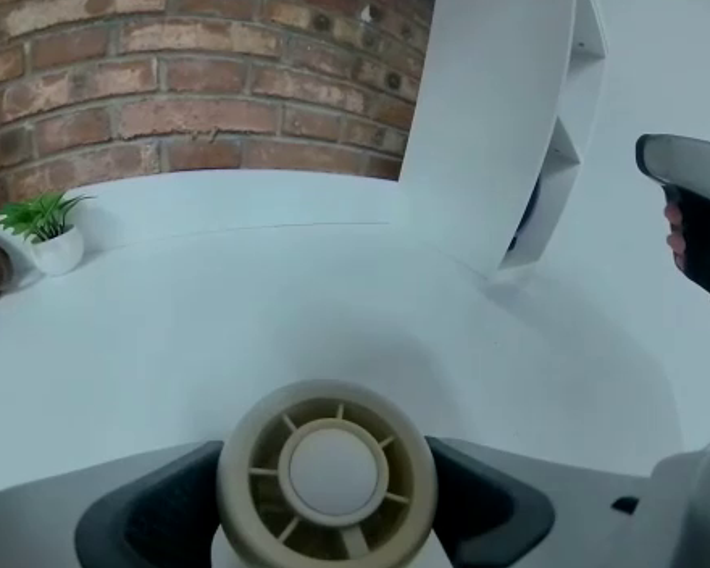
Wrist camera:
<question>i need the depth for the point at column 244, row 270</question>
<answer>24.6cm.</answer>
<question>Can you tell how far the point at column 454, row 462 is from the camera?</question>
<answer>7.1cm.</answer>
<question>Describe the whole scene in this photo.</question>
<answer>A smooth white surface fills most of the view, with an exposed brick wall behind it and a small green plant in a white pot at the left. A white unit with open compartments stands toward the right, and part of a hand holding a grey and black object shows at the right edge. At the bottom, a round cream part with spokes sits between two dark pieces.</answer>
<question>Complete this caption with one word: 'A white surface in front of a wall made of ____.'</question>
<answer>Brick</answer>
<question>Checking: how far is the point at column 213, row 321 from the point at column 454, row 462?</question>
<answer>18.6cm.</answer>
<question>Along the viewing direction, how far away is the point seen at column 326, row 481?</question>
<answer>6.5cm.</answer>
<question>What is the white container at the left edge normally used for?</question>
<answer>Holding a plant</answer>
